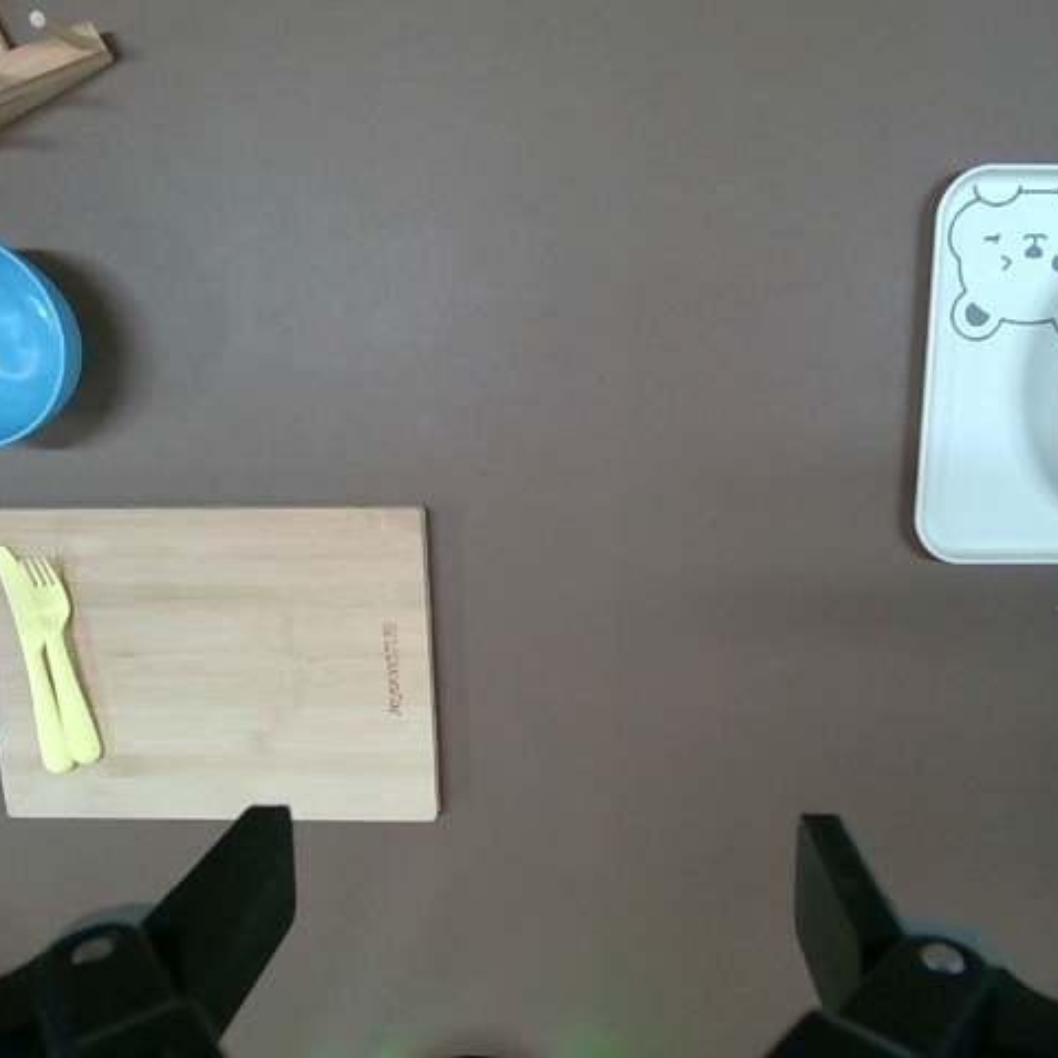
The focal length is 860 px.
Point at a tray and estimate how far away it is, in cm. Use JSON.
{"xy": [1006, 490], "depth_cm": 59.8}
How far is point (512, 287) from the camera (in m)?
0.577
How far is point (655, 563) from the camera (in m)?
0.614
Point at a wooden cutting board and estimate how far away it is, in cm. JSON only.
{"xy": [252, 640], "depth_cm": 61.4}
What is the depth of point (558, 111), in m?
0.555
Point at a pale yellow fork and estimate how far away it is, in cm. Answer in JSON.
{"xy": [47, 589], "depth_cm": 60.3}
